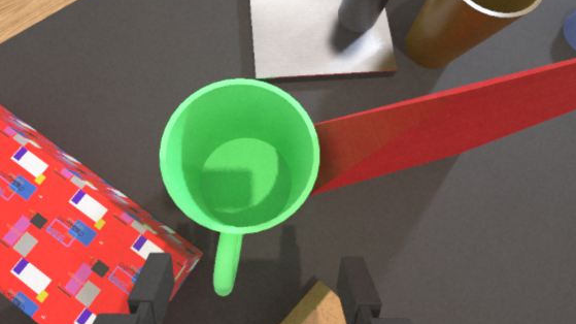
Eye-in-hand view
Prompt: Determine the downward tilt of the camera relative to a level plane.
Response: Around 76 degrees

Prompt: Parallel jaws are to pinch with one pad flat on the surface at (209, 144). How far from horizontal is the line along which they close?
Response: Around 0 degrees

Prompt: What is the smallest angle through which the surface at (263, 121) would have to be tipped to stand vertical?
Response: Around 0 degrees

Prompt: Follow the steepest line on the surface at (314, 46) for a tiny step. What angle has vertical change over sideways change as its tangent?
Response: Around 0 degrees

